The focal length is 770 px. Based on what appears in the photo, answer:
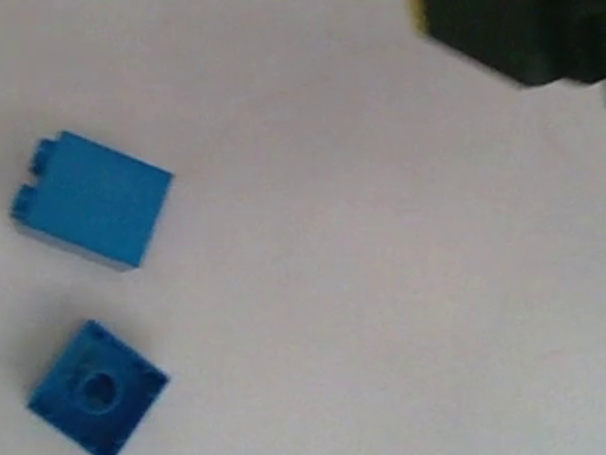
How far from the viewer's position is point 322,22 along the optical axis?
30.3cm

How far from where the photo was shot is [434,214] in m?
0.31

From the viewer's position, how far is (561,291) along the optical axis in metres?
0.33

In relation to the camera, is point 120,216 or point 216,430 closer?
point 120,216

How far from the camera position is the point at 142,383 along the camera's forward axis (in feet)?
0.80

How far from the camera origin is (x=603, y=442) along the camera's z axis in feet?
1.08

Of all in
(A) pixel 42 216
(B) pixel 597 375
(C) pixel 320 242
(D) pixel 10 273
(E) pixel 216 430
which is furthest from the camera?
(B) pixel 597 375

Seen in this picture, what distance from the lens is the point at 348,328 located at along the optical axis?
0.963 ft

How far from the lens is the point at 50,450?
0.25 metres

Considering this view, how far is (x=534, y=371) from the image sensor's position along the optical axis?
1.055ft

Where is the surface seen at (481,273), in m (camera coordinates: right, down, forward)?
(0.070, 0.018, 0.318)

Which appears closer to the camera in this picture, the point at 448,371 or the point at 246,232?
the point at 246,232

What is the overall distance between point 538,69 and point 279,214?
0.423 feet

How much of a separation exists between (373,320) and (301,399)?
4.0cm

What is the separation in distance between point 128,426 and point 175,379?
32 mm

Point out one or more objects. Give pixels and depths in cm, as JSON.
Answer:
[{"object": "tipped blue brick", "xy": [93, 201], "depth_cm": 23.2}]

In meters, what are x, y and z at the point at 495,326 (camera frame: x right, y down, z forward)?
(0.075, 0.038, 0.317)

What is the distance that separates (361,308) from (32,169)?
130 mm
